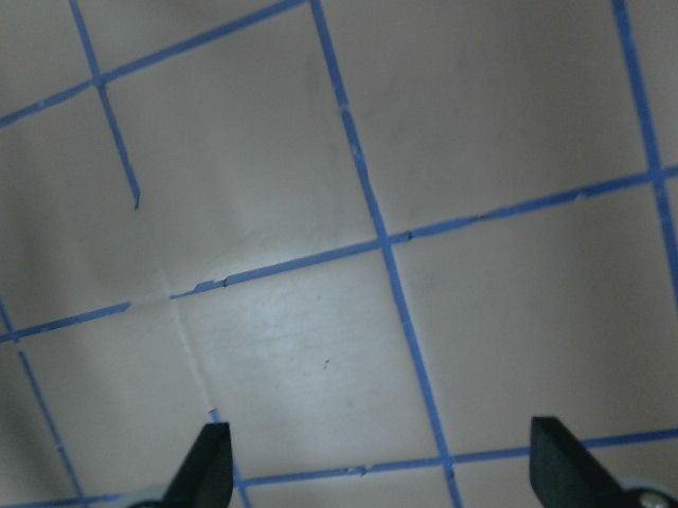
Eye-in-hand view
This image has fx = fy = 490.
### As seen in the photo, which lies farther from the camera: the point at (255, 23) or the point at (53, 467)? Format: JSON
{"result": "point at (53, 467)"}

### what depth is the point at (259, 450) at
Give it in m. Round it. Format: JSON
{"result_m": 0.57}

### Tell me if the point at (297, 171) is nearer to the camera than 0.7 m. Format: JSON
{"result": true}

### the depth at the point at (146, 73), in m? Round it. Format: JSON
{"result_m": 0.51}

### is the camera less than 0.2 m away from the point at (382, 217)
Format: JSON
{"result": false}

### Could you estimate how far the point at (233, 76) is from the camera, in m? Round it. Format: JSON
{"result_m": 0.48}

